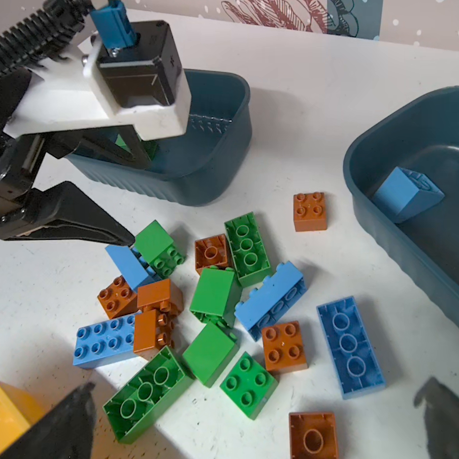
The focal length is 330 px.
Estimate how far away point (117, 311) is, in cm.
31.4
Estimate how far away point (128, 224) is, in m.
0.40
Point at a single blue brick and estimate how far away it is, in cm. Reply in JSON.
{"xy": [405, 192], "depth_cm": 30.0}
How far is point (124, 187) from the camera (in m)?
0.42
